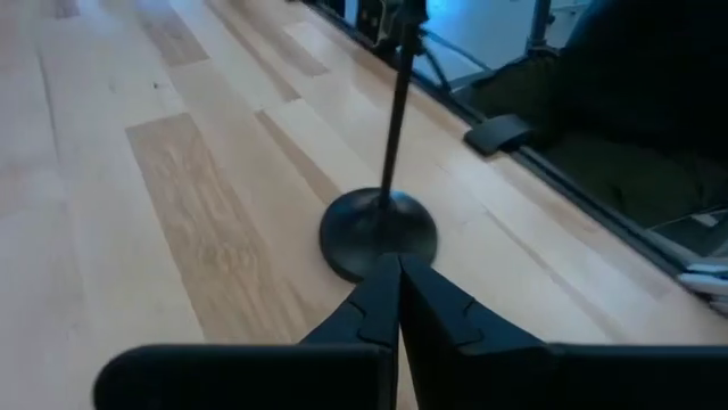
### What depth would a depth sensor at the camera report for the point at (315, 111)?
316 mm

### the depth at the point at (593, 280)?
219 mm

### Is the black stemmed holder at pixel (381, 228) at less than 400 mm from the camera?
yes

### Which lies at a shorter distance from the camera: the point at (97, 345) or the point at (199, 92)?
the point at (97, 345)

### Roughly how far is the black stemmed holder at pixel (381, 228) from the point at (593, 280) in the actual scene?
131 mm

